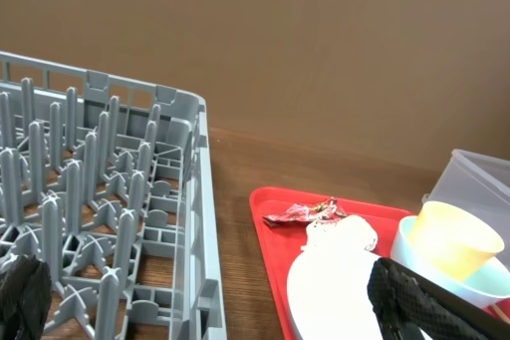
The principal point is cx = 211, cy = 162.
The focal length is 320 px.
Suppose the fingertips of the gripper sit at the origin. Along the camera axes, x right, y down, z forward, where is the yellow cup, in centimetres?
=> [24.1, 4.2, 21.9]
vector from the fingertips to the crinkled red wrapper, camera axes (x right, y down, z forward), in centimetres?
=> [15.7, 3.4, 33.9]
